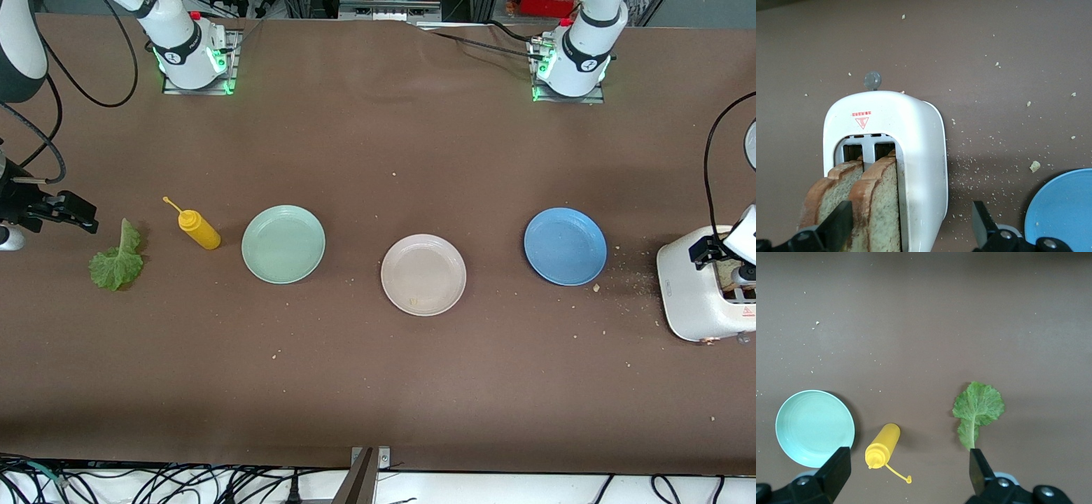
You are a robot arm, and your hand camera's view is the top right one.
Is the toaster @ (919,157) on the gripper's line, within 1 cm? nope
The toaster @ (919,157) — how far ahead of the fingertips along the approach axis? Around 62 mm to go.
